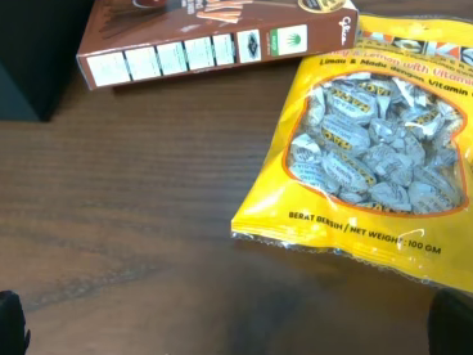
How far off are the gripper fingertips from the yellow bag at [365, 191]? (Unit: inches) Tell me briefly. 4.3 in away.
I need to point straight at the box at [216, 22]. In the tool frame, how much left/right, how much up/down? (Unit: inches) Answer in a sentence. Move 0.1 in left and 2.0 in up.
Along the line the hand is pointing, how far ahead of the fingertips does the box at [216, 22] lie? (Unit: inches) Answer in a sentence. I'd say 6.2 in.
